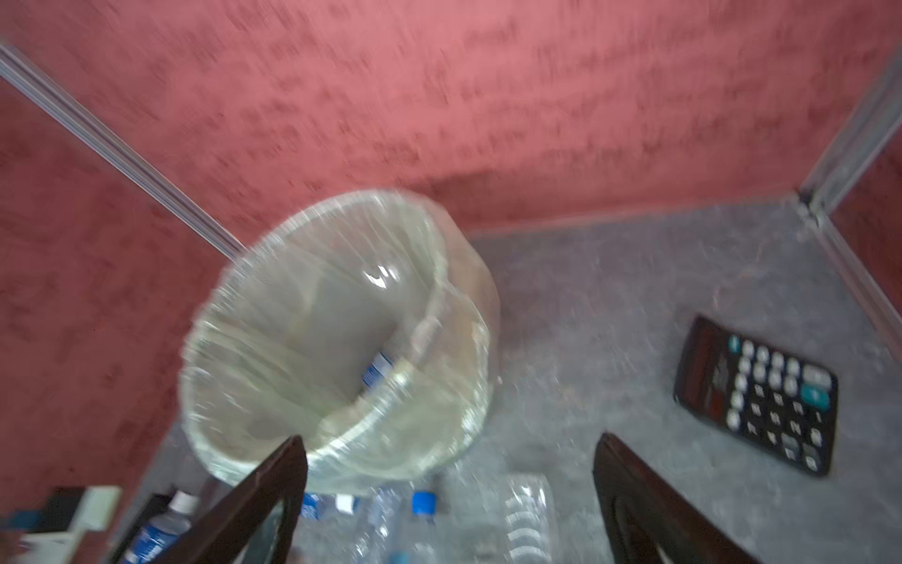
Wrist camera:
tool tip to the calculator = 448 millimetres
